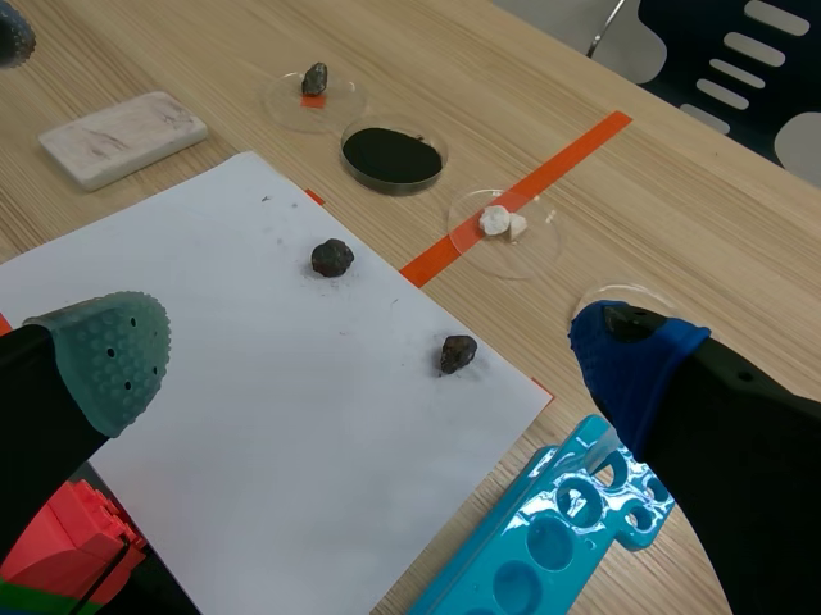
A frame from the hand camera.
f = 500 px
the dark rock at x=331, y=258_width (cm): 2.5
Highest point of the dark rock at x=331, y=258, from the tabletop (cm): 2.0
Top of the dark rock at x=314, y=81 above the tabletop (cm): 2.4
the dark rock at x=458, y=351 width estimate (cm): 2.0
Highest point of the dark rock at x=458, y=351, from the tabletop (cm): 2.0
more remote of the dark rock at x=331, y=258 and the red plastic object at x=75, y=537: dark rock
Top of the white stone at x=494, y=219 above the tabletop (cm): 1.6
